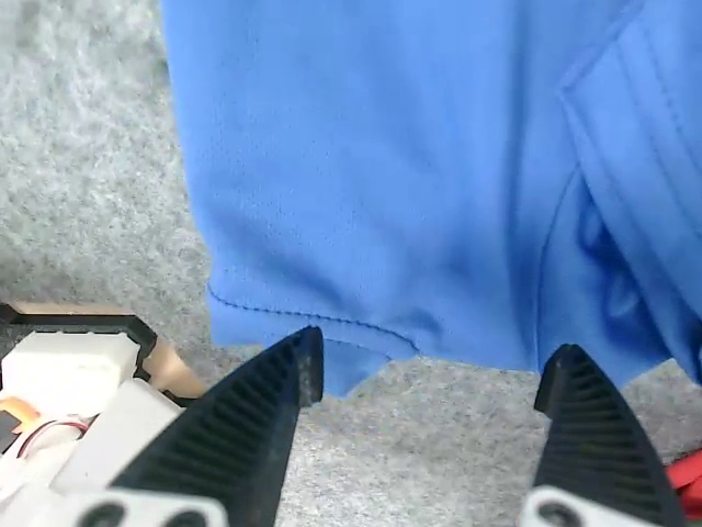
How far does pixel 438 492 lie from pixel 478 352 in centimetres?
9.6

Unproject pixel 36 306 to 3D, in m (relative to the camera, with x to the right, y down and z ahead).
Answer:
(-0.141, 0.019, 0.215)

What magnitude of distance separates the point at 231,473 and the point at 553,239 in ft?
0.388

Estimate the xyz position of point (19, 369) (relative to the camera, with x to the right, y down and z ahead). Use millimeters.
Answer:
(-148, 45, 213)

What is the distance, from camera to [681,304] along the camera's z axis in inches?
6.11

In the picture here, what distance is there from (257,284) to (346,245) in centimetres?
3.8

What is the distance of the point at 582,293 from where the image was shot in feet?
0.529

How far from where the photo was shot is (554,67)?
0.132 m

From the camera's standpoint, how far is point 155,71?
0.150 meters

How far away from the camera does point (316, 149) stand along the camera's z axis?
15.4cm

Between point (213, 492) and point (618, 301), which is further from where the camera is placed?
point (618, 301)

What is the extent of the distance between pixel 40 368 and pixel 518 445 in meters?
0.207

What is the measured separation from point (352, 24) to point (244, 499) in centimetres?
11.7

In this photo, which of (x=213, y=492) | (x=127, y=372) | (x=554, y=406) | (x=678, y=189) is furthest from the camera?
(x=127, y=372)

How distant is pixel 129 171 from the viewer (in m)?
0.170

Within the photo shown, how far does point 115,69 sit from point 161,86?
0.015m

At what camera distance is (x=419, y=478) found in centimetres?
23.8

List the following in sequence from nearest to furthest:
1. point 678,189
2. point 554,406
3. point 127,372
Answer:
point 554,406 → point 678,189 → point 127,372

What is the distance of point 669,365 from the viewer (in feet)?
0.586

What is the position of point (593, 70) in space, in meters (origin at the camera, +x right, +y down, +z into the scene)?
(0.061, -0.051, 0.130)

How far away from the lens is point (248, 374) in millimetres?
106

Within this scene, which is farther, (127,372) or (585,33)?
(127,372)

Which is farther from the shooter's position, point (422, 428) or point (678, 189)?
point (422, 428)
